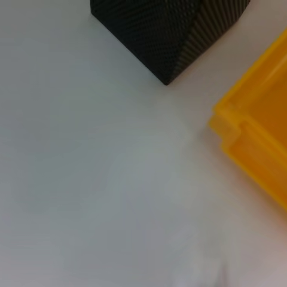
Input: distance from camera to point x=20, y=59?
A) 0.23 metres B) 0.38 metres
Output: A
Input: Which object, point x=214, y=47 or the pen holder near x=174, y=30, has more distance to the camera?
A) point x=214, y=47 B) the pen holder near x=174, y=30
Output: A
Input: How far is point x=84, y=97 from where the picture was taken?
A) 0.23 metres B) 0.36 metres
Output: A
